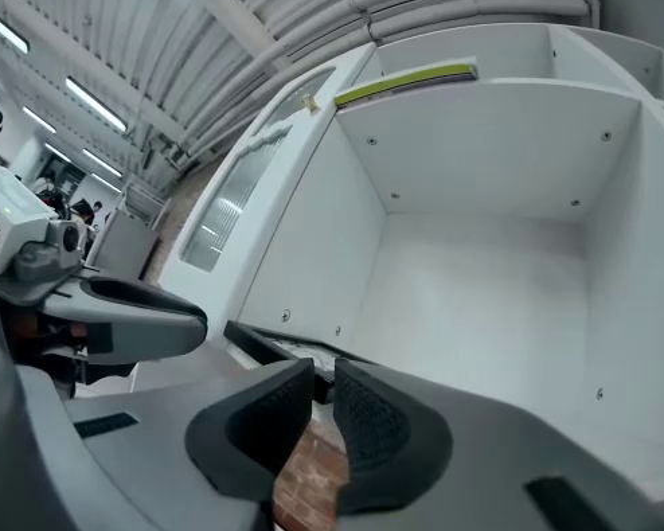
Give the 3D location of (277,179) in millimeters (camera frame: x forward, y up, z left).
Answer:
(203, 92, 59)

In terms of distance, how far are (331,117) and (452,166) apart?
0.185 m

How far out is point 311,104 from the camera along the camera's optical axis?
9.19 inches

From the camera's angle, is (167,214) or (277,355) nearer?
(277,355)

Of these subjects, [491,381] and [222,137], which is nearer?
[491,381]

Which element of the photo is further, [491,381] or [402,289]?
[402,289]

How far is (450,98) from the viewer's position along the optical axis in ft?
0.545

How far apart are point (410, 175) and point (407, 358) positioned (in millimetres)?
293

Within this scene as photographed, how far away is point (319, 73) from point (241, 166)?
30.8 cm

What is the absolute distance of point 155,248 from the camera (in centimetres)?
171.8

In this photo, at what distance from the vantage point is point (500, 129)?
0.170 meters

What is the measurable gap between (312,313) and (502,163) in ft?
1.066

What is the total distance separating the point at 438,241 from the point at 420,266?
0.059 metres

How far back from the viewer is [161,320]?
0.319 ft

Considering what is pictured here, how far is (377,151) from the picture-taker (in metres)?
0.277

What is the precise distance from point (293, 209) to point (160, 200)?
285.1 centimetres

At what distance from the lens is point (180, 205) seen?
6.066 ft

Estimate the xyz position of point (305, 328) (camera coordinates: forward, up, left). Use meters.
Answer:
(0.248, -0.079, 0.032)

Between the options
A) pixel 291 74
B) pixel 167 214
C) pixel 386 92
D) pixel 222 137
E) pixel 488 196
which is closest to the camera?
pixel 386 92

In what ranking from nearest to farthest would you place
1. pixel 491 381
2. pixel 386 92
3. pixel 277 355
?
pixel 277 355
pixel 386 92
pixel 491 381

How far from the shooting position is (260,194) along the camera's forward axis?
0.688 feet

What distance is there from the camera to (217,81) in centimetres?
131.0

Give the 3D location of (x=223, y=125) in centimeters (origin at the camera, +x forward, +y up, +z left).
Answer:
(138.6, 118.7, 92.2)
